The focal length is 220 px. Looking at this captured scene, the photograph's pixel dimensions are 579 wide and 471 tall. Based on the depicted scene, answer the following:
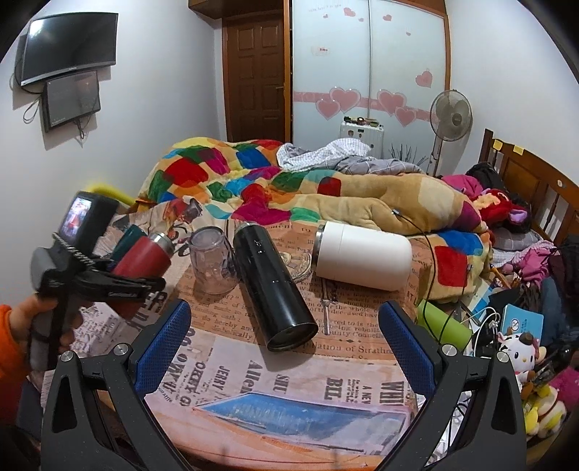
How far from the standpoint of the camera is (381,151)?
1.597 meters

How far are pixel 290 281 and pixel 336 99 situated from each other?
2.019 m

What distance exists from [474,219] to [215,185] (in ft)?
3.013

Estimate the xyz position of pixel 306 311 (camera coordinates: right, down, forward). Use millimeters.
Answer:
(27, 80, 238)

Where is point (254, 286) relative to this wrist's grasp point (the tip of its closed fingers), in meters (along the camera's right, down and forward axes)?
(-0.036, 0.022, 0.144)

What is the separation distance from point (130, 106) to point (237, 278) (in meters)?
1.686

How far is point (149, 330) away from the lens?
0.079 meters

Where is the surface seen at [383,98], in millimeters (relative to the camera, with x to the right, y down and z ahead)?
(918, -1282, 1586)

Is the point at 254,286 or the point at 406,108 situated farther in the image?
the point at 406,108

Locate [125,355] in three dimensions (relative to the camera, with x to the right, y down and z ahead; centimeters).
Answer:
(-6.0, 4.4, 6.2)

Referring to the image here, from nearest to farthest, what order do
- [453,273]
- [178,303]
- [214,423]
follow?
[178,303], [214,423], [453,273]

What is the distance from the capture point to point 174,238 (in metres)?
0.538

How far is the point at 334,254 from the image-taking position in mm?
290

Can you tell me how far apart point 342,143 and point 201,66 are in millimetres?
2131

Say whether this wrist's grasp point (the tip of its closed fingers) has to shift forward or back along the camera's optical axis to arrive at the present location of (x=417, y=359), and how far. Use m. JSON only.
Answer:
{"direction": "back", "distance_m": 0.061}

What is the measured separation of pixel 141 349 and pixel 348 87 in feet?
7.208

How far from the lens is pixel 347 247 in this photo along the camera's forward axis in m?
0.286

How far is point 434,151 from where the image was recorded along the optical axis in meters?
1.441

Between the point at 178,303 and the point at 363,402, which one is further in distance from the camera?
the point at 363,402

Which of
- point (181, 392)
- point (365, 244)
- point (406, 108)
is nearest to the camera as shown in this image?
point (181, 392)

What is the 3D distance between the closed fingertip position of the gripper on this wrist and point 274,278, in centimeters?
14.0

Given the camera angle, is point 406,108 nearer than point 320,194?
No

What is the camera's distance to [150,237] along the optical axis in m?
0.268

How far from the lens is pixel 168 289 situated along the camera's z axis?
1.087 ft

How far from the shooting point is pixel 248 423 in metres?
0.181

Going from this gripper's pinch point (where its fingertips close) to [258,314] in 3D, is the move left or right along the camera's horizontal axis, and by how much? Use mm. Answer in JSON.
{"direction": "left", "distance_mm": 29}

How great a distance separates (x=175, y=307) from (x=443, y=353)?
12.4cm
